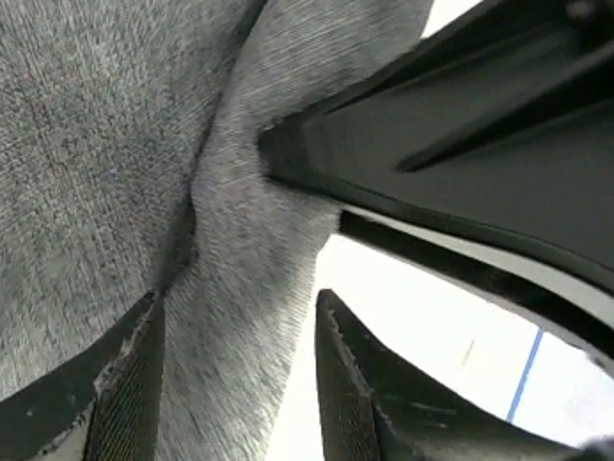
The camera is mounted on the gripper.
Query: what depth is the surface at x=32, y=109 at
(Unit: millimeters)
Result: 138 mm
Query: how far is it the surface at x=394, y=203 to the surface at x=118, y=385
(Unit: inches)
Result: 2.9 in
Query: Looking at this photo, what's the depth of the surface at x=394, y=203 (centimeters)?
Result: 14.7 cm
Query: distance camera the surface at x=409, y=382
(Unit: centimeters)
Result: 9.7 cm
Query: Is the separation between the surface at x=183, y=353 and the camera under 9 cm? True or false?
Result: False
